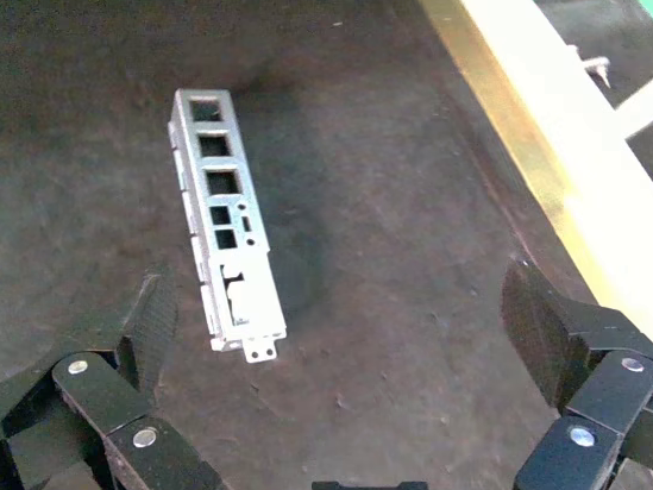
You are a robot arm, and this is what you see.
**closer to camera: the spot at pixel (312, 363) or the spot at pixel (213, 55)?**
spot at pixel (312, 363)

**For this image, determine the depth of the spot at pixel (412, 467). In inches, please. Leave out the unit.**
9.5

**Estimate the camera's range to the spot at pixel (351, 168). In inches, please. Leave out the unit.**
11.9

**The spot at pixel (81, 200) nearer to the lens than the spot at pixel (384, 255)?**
Yes

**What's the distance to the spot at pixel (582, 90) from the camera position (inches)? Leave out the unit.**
18.9

